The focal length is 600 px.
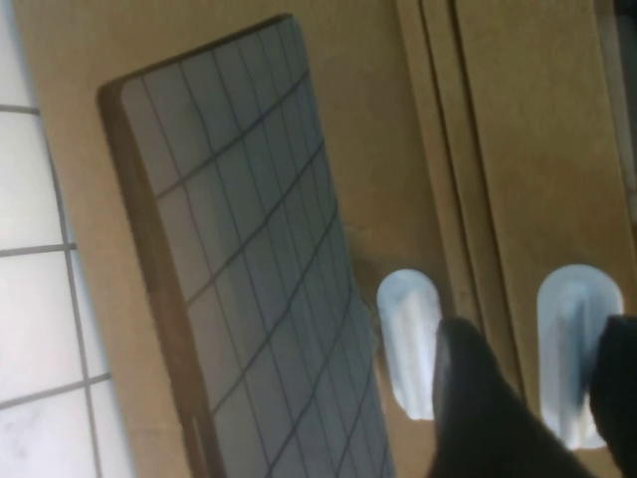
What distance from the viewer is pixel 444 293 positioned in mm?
151

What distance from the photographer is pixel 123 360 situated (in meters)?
0.212

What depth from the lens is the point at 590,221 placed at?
5.11 inches

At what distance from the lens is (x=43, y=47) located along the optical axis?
199mm

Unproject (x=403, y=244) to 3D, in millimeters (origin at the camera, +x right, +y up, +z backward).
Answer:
(24, 0, -155)

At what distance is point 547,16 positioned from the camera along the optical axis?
0.410 feet

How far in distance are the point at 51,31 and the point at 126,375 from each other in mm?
118

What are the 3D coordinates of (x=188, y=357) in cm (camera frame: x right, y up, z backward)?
(-4.0, -3.7, -20.0)

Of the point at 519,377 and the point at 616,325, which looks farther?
the point at 519,377

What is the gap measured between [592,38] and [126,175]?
138mm

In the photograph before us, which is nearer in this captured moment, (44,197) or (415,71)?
(415,71)

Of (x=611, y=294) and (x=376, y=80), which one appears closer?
(x=611, y=294)

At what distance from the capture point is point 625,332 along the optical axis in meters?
0.108

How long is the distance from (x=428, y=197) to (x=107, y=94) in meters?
0.108

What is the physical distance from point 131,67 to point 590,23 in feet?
0.417

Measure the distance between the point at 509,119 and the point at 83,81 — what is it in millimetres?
134

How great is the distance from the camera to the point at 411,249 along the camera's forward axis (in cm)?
15.4

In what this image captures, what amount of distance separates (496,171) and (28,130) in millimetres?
165

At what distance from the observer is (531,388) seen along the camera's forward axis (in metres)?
0.146

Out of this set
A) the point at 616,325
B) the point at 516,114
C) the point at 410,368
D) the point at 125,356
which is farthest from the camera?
the point at 125,356

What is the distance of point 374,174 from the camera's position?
156 mm

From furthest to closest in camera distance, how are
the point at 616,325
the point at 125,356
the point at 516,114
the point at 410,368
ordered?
the point at 125,356, the point at 410,368, the point at 516,114, the point at 616,325

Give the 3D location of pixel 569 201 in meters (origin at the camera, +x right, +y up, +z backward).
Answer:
(0.056, 0.010, -0.131)
